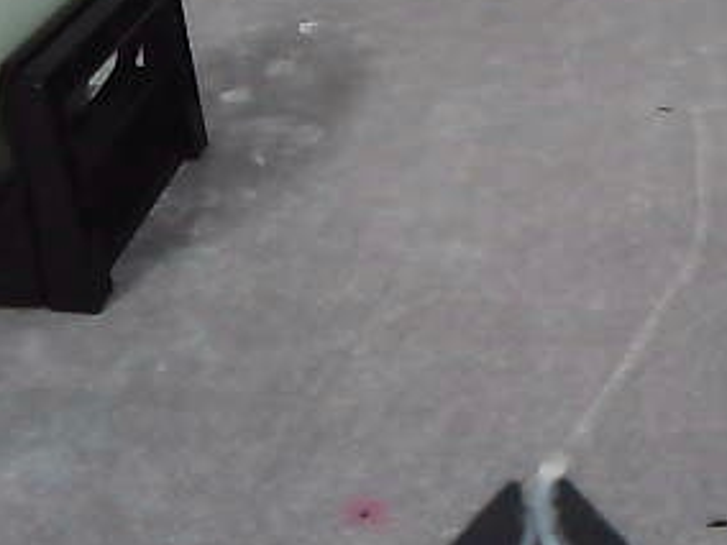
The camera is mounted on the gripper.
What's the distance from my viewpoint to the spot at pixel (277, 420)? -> 0.329 m
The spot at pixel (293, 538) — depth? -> 0.291 m
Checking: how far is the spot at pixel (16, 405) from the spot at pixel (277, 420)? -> 0.074 m
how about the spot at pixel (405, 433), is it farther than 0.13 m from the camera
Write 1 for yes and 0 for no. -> 1
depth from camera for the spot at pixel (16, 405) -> 0.344 m
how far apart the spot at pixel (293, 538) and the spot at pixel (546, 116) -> 0.246 m
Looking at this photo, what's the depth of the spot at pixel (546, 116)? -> 0.476 m
